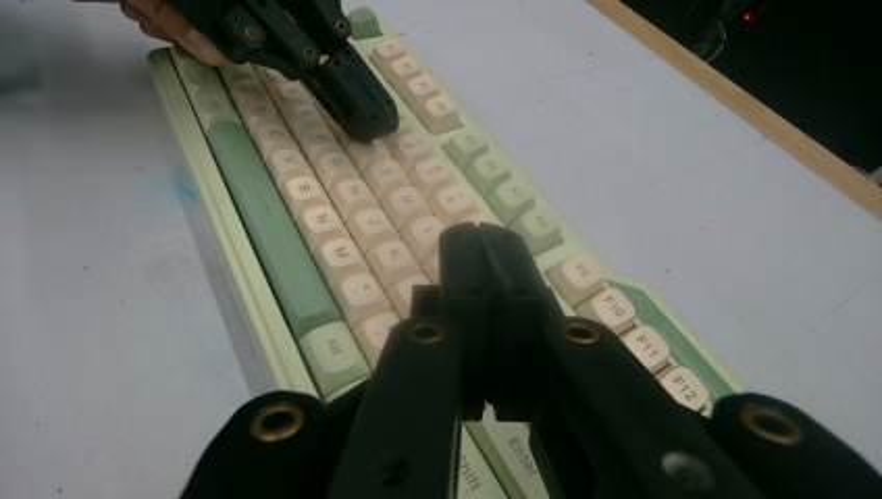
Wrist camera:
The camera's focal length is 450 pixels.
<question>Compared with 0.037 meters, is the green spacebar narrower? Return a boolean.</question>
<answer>true</answer>
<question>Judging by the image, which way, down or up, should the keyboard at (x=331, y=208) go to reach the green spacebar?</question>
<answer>down</answer>
